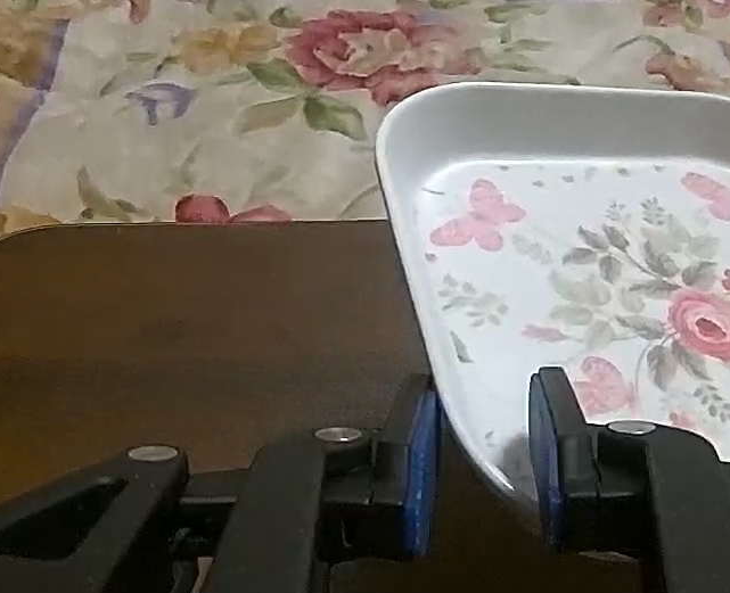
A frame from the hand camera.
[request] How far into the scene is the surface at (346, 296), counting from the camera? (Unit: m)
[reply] 0.326 m
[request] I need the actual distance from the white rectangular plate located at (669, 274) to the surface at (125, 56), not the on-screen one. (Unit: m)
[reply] 0.954 m
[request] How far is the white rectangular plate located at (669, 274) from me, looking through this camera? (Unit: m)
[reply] 0.208 m
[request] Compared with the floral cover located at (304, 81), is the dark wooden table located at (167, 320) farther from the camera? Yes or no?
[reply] no
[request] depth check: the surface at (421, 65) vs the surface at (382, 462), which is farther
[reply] the surface at (421, 65)
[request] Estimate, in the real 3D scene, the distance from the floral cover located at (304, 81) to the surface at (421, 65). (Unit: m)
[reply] 0.164 m
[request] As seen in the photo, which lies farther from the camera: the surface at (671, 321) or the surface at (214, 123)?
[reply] the surface at (214, 123)
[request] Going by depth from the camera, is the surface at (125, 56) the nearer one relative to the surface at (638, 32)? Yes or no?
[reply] yes
